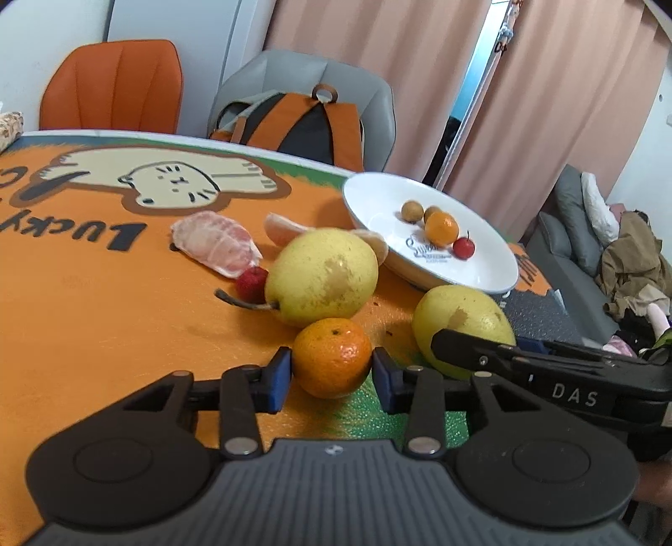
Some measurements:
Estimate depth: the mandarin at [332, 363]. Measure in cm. 13.2cm.
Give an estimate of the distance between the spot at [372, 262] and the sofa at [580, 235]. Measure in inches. 77.0in.
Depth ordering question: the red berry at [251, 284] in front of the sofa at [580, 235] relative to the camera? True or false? True.
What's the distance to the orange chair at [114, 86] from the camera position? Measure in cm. 64.0cm.
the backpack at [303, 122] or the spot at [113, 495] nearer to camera The spot at [113, 495].
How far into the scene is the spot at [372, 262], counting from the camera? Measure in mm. 197mm.
